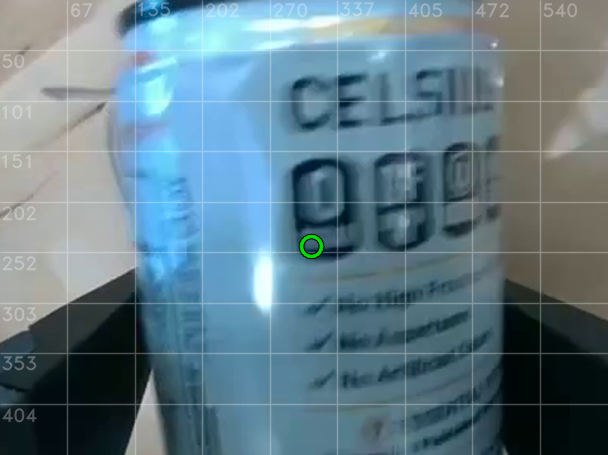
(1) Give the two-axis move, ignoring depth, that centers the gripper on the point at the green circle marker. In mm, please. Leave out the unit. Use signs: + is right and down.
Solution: [-5, -30]
